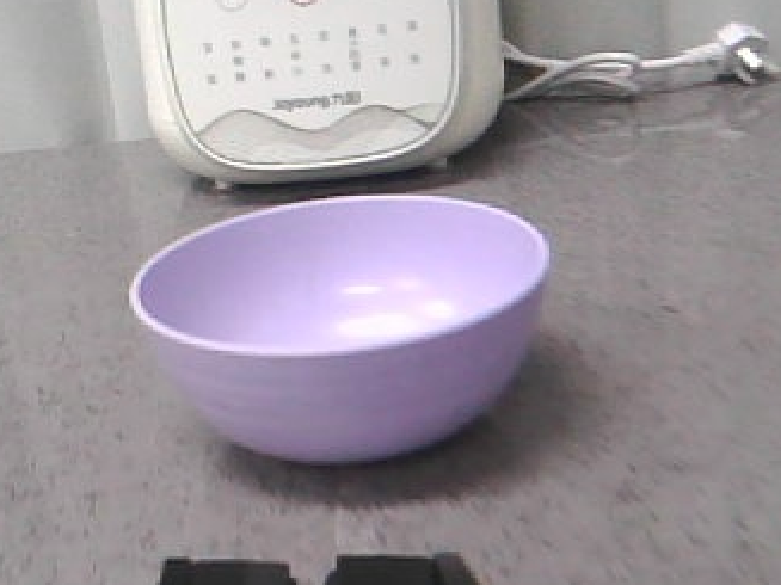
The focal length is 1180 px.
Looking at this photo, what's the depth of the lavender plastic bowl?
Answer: 17.1 inches
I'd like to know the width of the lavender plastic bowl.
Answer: 4.4 inches
